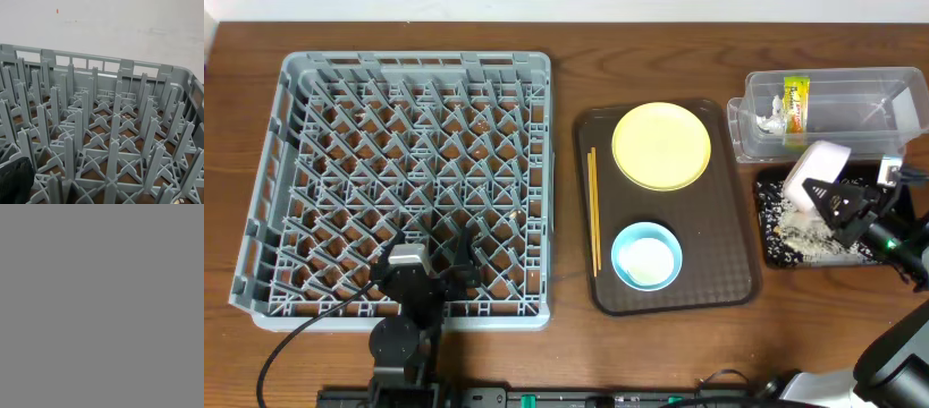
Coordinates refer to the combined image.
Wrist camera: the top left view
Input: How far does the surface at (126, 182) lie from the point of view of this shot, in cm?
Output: Its depth is about 26.1 centimetres.
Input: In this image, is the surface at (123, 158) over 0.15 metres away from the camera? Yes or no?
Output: yes
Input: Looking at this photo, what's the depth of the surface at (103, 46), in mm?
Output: It's 573 millimetres away.
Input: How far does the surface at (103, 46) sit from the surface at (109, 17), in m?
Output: It comes to 0.085 metres.
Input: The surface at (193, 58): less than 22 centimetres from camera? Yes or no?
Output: no
